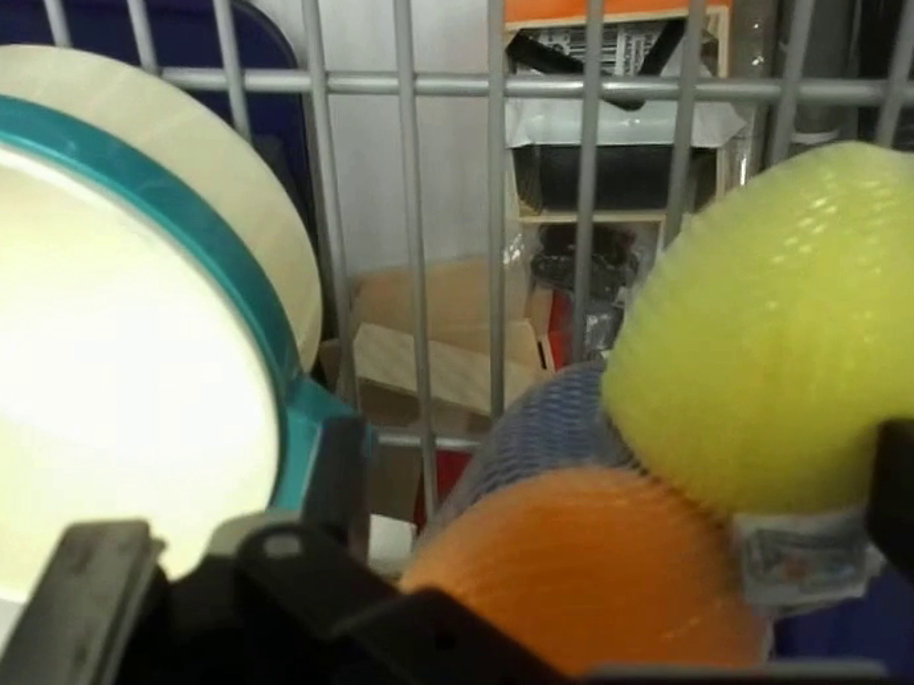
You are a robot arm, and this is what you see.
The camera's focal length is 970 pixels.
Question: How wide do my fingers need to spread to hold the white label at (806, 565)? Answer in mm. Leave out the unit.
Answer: 15

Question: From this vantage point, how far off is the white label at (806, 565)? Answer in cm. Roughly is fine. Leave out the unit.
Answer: 16

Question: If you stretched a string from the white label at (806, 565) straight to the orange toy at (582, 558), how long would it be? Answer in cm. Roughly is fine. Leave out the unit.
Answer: 4

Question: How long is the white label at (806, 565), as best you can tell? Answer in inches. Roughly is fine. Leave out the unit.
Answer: 1

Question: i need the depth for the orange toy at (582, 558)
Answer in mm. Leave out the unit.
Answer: 153

